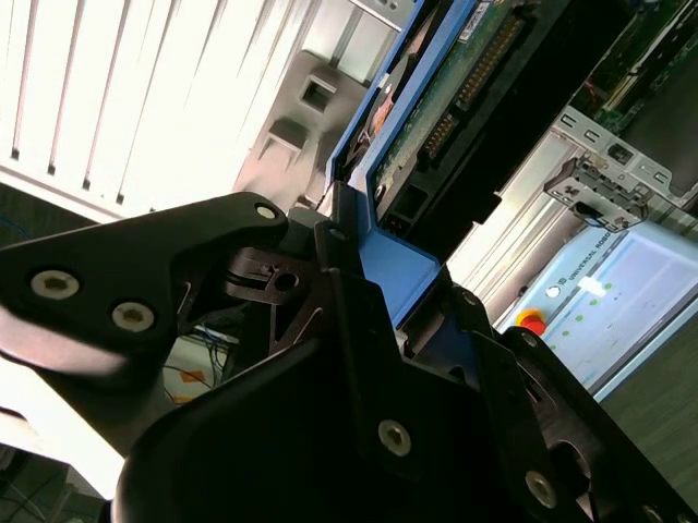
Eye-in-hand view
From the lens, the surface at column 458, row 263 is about 22.1 inches away.
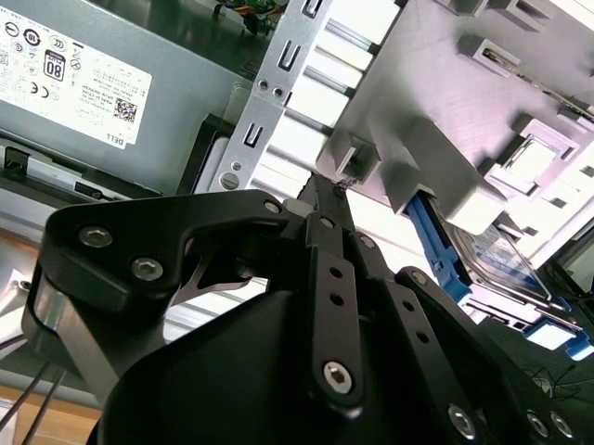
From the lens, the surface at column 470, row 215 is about 8.6 inches away.
